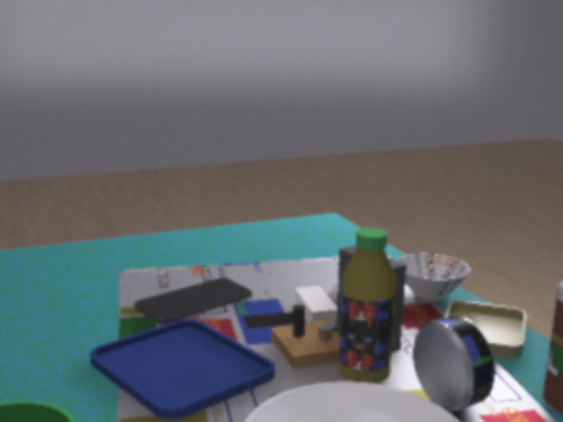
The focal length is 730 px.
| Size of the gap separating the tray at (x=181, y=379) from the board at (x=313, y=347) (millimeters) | 22 |
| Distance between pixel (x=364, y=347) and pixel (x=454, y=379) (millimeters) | 98 |
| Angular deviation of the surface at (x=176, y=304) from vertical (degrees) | 88 |
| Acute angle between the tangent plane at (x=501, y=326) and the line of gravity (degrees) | 89 |
